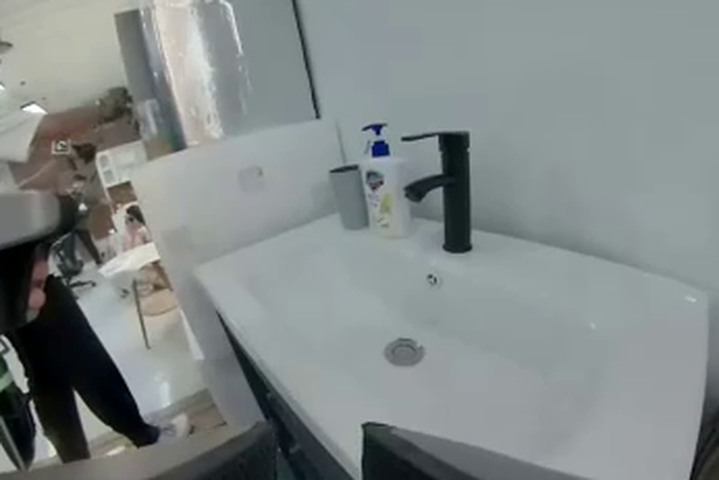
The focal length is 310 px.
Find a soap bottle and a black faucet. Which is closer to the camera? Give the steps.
Soap bottle: at (385, 173), depth ≈ 51.6 cm
Black faucet: at (454, 144), depth ≈ 40.5 cm
Compare the depths: 40.5 < 51.6
Answer: black faucet
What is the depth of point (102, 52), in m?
2.932
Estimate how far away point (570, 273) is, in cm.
34.3
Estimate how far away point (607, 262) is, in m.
0.335
